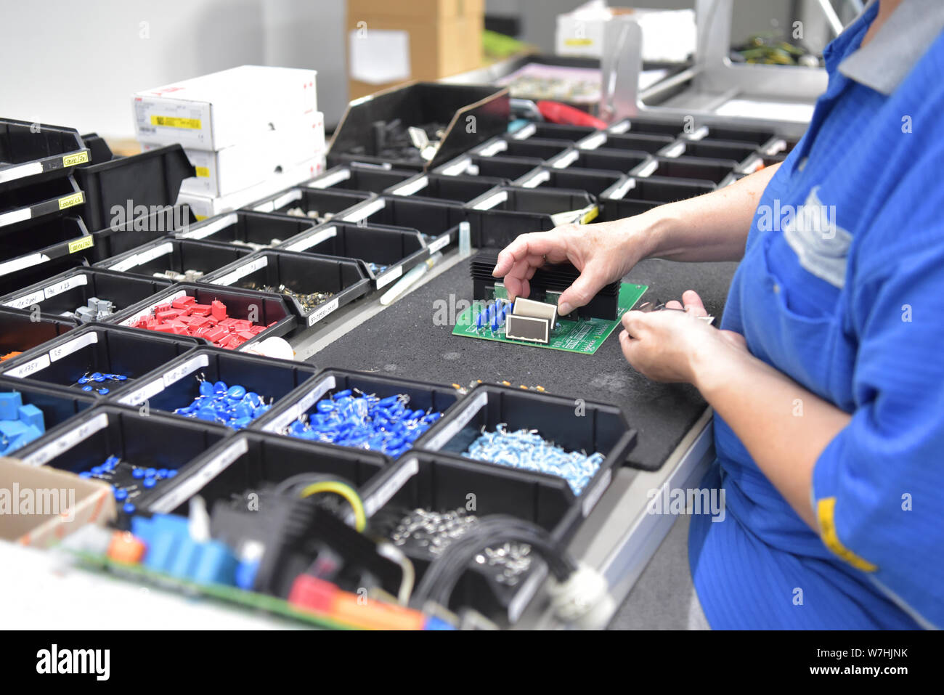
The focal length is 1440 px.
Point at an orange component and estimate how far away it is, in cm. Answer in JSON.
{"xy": [374, 614], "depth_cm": 64.8}
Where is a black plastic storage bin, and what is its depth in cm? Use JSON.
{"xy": [261, 469], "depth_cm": 80.7}
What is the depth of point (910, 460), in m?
0.666
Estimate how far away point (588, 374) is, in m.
0.933
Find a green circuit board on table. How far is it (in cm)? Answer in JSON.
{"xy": [563, 330], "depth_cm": 99.9}
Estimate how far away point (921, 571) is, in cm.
69.1
